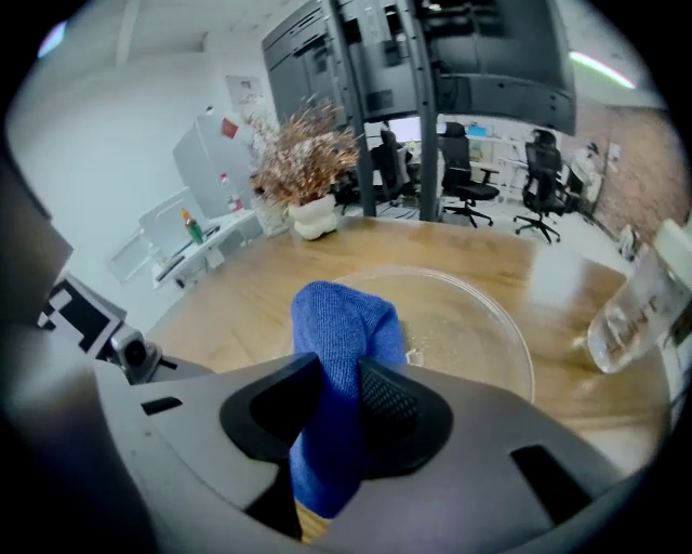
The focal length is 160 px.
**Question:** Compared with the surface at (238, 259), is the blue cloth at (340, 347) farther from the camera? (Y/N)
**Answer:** N

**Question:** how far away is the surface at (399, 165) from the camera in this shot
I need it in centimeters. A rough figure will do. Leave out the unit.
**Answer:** 138

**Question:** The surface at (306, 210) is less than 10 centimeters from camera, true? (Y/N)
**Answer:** N

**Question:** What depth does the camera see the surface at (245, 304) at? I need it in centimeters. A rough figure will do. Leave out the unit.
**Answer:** 25

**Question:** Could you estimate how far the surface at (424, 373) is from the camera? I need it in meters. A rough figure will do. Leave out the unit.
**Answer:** 0.07

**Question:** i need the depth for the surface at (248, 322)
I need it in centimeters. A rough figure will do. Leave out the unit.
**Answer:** 22

